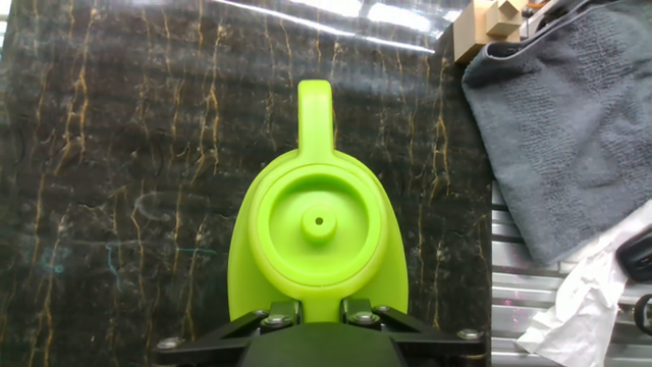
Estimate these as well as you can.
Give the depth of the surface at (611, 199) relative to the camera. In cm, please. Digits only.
61.4
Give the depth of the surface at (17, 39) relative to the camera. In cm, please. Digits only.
53.0
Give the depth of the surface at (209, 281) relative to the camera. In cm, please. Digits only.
52.9
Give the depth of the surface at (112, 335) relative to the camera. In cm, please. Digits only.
50.3
